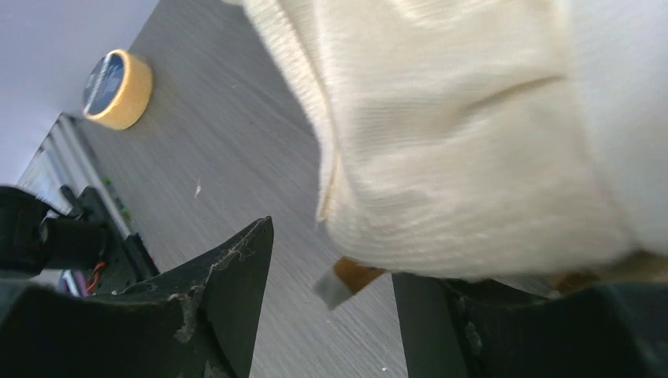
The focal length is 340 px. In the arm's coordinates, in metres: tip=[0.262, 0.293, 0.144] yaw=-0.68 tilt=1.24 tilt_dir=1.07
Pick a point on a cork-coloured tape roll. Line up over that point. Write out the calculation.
Cork-coloured tape roll: at (119, 86)
Going straight down, the gripper lands at: (411, 258)
Error right in the picture ≈ -0.361 m
Error up in the picture ≈ 0.237 m
Picture right, in the arm's axes = (cos(yaw), sin(yaw)) = (cos(-0.68), sin(-0.68)) = (0.778, -0.629)
Picture up, in the arm's axes = (-sin(yaw), cos(yaw)) = (0.629, 0.778)
Move = error right × picture right + error up × picture up = -0.361 × (0.778, -0.629) + 0.237 × (0.629, 0.778) = (-0.132, 0.411) m
Goal = tip + move = (0.262, 0.293) + (-0.132, 0.411) = (0.130, 0.704) m
Length of the move = √((-0.132)² + 0.411²) = 0.432 m
Already lined up (within 0.02 m)? 0.432 ≥ 0.02, so no
